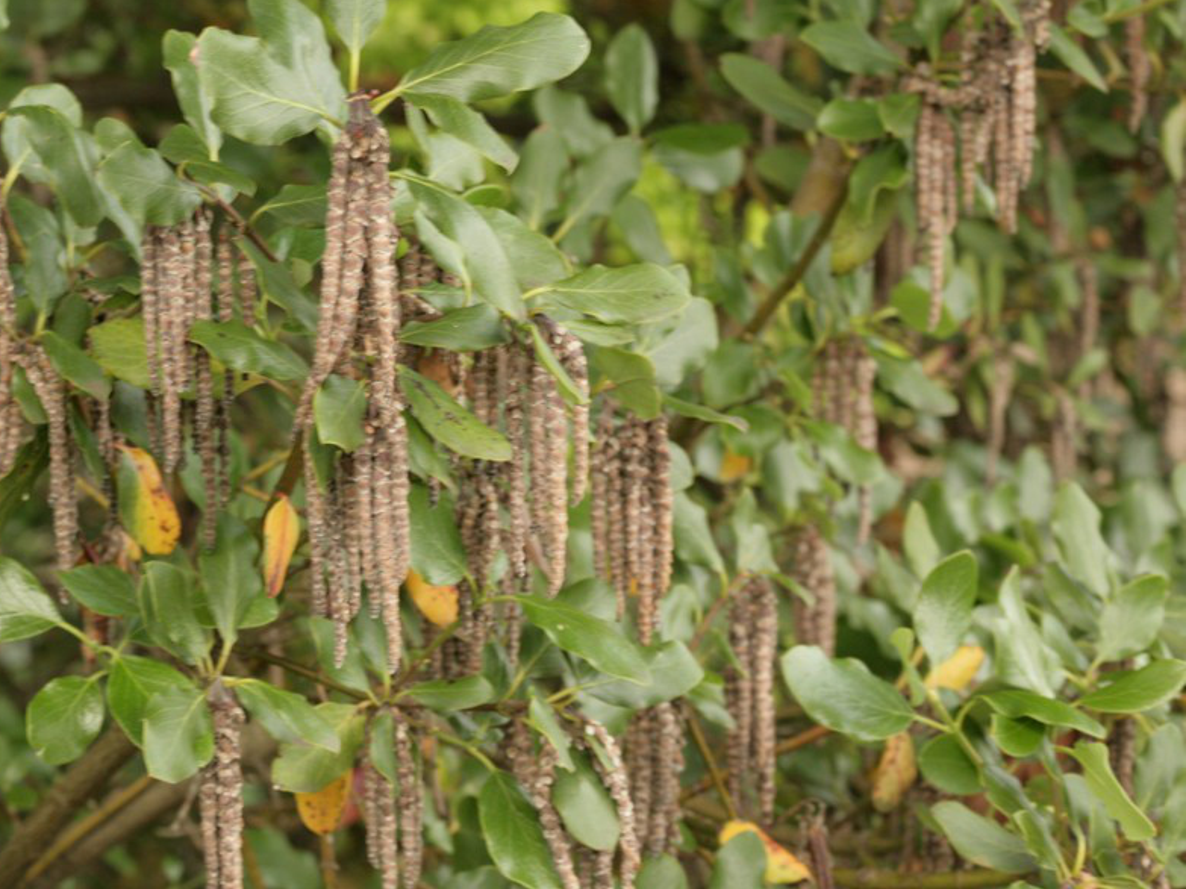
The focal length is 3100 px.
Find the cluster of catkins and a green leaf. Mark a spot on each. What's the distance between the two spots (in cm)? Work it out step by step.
Cluster of catkins: at (380, 455), depth ≈ 88.2 cm
Green leaf: at (500, 61), depth ≈ 89.9 cm
Difference in the image plane ≈ 11.9 cm
Depth difference = 89.9 − 88.2 = 1.7 cm
Total distance = √(difference in the image plane² + depth difference²) = √(11.9² + 1.7²) = 12.0 cm
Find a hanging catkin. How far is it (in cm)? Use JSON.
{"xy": [226, 817], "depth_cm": 93.3}
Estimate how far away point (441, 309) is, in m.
0.922
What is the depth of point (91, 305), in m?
0.981
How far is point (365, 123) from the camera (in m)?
0.862
